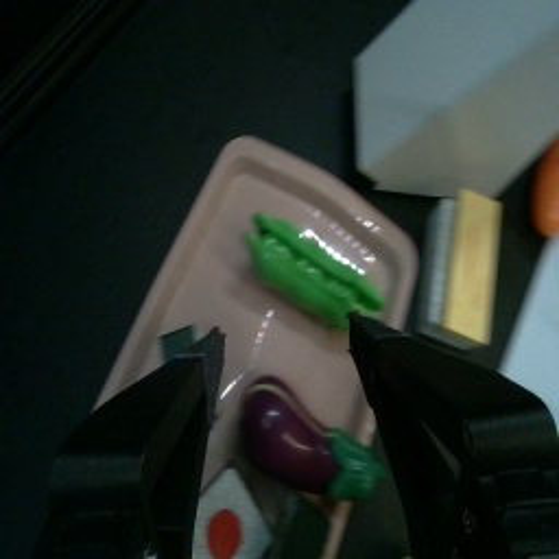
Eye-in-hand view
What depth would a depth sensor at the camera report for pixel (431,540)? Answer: 98mm
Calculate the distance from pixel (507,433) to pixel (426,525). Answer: 40mm
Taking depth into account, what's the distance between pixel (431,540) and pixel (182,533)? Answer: 72mm
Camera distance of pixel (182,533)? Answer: 98mm
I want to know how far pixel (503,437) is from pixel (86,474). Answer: 87mm
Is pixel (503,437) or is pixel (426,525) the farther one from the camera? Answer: pixel (426,525)
